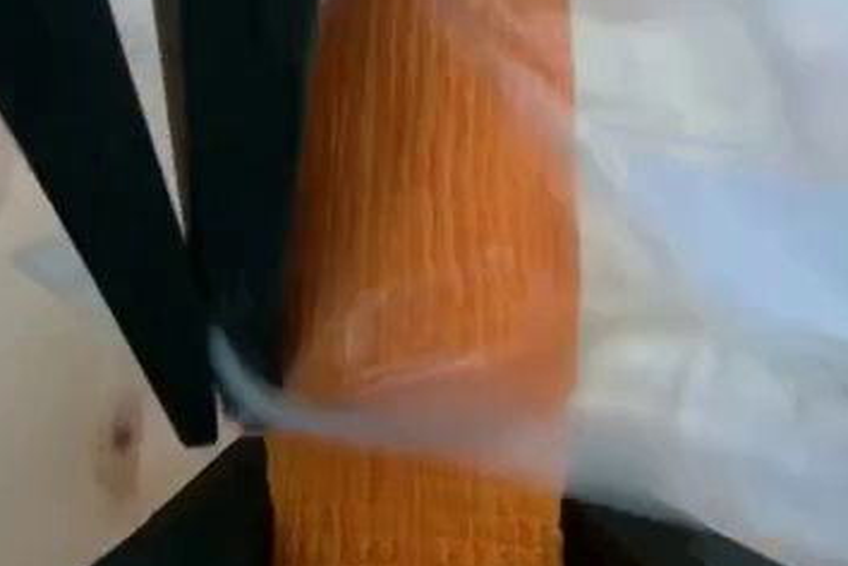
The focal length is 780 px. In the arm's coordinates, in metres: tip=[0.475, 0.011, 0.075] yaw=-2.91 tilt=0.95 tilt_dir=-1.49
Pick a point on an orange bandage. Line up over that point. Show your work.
Orange bandage: at (429, 245)
Spot straight below the gripper: (400, 452)
Gap right in the picture ≈ -0.008 m (measured parallel to the ground, though from here the point appears right of the landing spot)
Gap up in the picture ≈ 0.006 m
Picture right, in the arm's axes = (cos(yaw), sin(yaw)) = (cos(-2.91), sin(-2.91)) = (-0.973, -0.230)
Picture up, in the arm's axes = (-sin(yaw), cos(yaw)) = (0.230, -0.973)
Move = gap right × picture right + gap up × picture up = -0.008 × (-0.973, -0.230) + 0.006 × (0.230, -0.973) = (0.009, -0.004) m
New position = tip + move = (0.475, 0.011) + (0.009, -0.004) = (0.484, 0.007) m
Length of the move = √(0.009² + (-0.004)²) = 0.010 m
Already lined up (within 0.02 m)? 0.010 < 0.02, so yes
